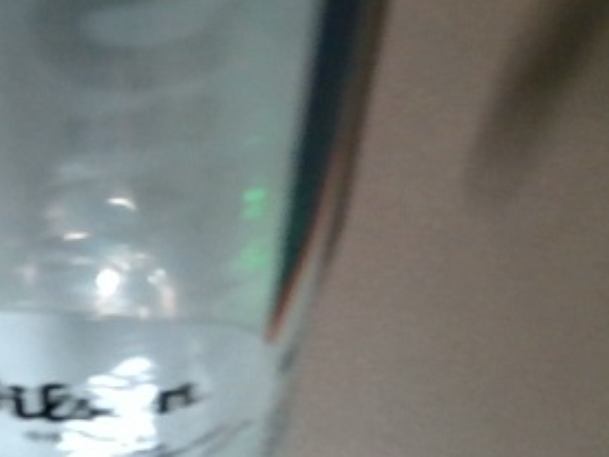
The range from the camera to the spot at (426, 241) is 7.2 inches.
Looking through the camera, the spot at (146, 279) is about 3.6 inches away.
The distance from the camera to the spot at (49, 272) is 3.4 inches.
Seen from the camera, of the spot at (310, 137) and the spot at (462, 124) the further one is the spot at (462, 124).
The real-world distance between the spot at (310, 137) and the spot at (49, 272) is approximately 1.3 inches.
